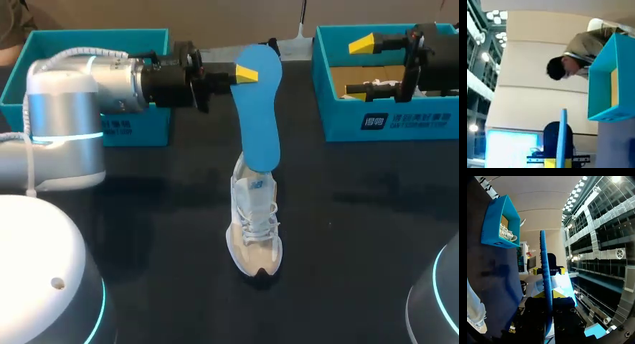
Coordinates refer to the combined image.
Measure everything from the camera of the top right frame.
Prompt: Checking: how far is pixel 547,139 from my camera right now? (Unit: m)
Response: The camera is 0.349 m from pixel 547,139.

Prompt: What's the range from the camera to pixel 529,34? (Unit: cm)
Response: It's 252.0 cm away.

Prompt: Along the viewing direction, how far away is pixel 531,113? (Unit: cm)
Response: Looks like 216.8 cm.

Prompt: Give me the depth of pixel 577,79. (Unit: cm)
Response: Depth: 251.8 cm.

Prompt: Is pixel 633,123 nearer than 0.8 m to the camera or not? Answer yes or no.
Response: yes

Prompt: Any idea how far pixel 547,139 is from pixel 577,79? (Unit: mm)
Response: Straight line: 2217 mm.

